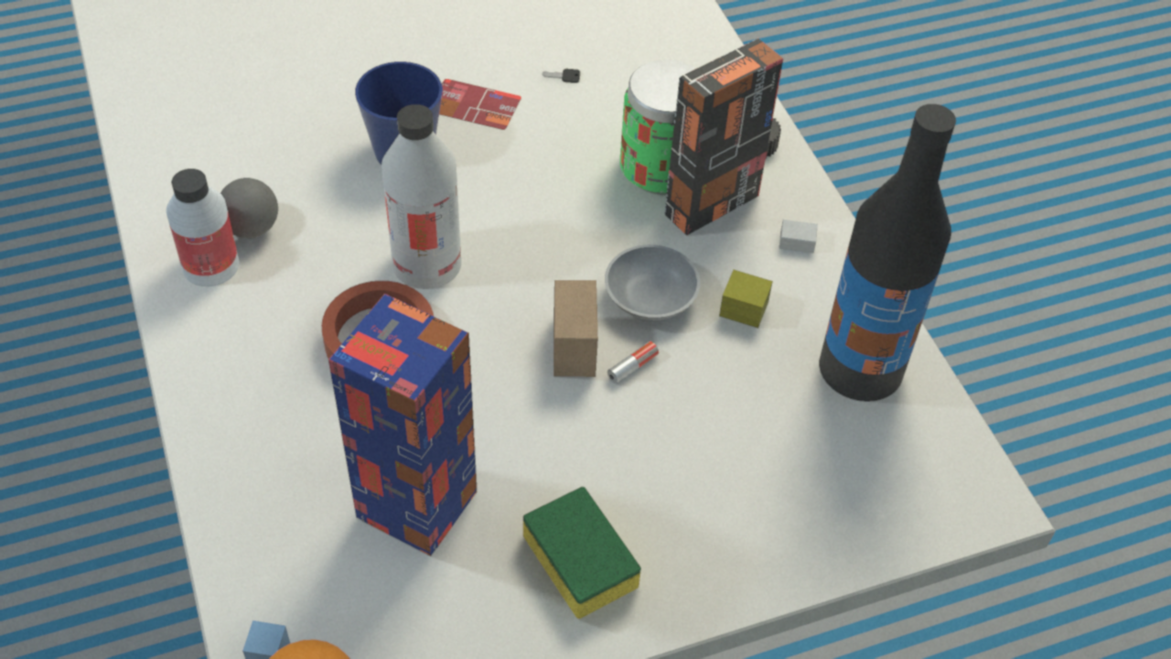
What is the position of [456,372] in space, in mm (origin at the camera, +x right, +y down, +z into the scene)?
(-93, 31, 1034)

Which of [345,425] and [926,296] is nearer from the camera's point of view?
[345,425]

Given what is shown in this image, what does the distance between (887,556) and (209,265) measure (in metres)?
0.647

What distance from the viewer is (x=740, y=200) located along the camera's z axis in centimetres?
139.6

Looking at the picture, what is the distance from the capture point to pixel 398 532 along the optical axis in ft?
3.761

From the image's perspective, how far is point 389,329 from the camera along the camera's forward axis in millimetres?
1022

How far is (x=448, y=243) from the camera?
4.239 ft

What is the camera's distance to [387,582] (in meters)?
1.133

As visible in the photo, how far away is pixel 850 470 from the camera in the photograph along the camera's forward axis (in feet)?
3.981

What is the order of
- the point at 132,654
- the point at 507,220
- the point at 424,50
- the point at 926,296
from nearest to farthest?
the point at 926,296 → the point at 507,220 → the point at 424,50 → the point at 132,654

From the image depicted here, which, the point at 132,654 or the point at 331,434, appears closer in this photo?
the point at 331,434

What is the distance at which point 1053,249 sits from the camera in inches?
100.31

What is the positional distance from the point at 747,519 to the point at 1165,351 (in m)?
1.493

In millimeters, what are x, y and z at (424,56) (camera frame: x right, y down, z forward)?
(-172, -291, 1529)

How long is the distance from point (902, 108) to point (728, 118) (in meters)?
1.578

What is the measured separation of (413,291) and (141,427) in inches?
43.87

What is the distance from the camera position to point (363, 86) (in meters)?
1.387

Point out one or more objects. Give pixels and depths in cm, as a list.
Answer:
- battery (632,361): 126.2 cm
- bowl (652,282): 133.3 cm
